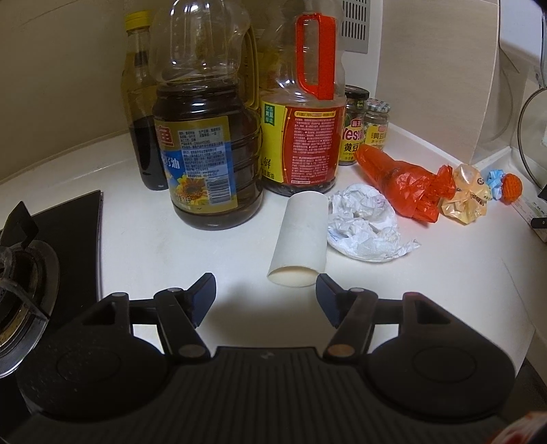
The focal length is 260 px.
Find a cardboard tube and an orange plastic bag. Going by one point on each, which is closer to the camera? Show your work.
Cardboard tube: pixel (300, 239), depth ≈ 22.9 cm
Orange plastic bag: pixel (399, 181), depth ≈ 28.3 cm
Depths: 22.9 < 28.3
Closer to the camera: cardboard tube
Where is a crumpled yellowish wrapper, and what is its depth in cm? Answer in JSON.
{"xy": [464, 194], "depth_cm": 27.2}
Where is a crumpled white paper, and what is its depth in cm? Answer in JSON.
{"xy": [364, 226], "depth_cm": 23.7}
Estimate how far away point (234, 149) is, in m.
0.227
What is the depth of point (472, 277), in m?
0.216
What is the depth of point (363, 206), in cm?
24.7
